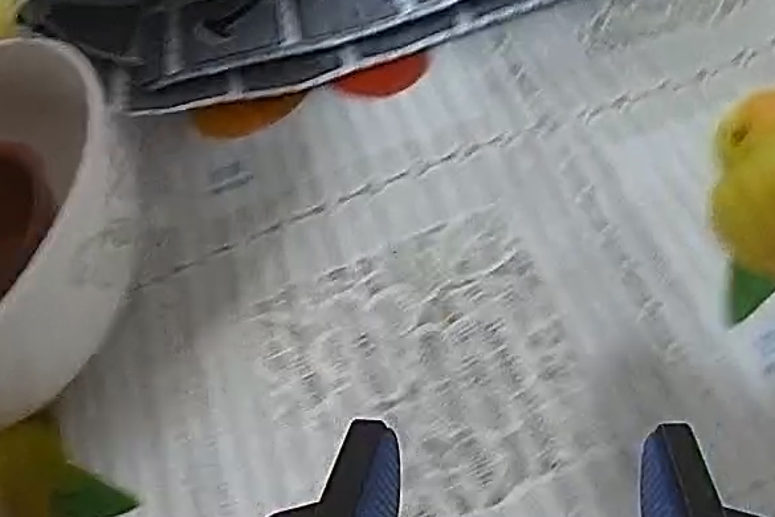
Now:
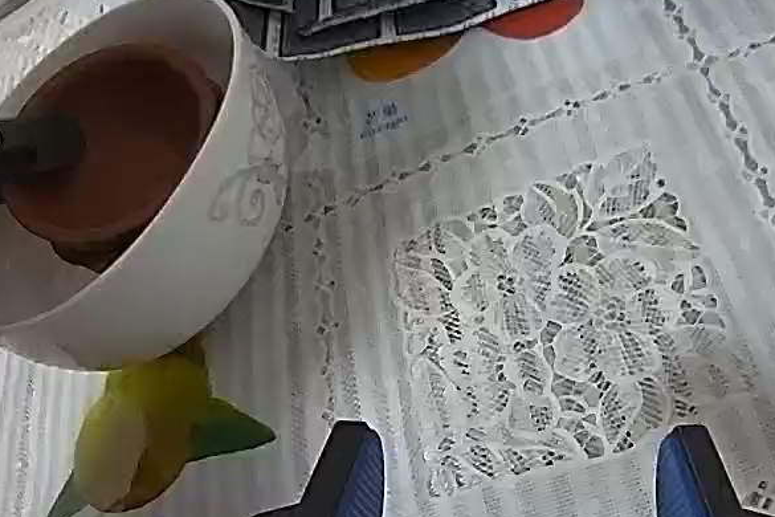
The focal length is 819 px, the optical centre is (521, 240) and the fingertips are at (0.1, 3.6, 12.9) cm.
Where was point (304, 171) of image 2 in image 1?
[151, 231]
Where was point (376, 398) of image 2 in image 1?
[240, 461]
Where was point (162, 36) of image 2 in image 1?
[10, 86]
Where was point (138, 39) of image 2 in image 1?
out of view
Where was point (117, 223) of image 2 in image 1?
out of view
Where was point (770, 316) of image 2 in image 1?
[626, 369]
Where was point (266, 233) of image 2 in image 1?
[121, 295]
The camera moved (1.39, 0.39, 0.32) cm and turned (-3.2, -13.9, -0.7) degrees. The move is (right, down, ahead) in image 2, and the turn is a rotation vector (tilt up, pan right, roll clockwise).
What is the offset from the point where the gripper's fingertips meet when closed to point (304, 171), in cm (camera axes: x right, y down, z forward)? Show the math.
Match in image 1: (151, 231)
Lens distortion: too large to triangulate
Depth ≈ 25.3 cm
Right of the camera ≈ -6.9 cm
Down from the camera ≈ -2.2 cm
From the fingertips = (right, down, depth) - fingertips = (-6.9, -2.2, 25.3) - (0.1, 3.6, 12.9) = (-7.0, -5.8, 12.4) cm
Would the fingertips close on that exact spot? no
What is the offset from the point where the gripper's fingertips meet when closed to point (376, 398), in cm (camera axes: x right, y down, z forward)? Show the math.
Match in image 1: (240, 461)
Lens distortion: too large to triangulate
Depth ≈ 20.0 cm
Right of the camera ≈ -3.6 cm
Down from the camera ≈ 4.0 cm
From the fingertips = (right, down, depth) - fingertips = (-3.6, 4.0, 20.0) - (0.1, 3.6, 12.9) = (-3.7, 0.4, 7.1) cm
Would the fingertips close on that exact spot? no
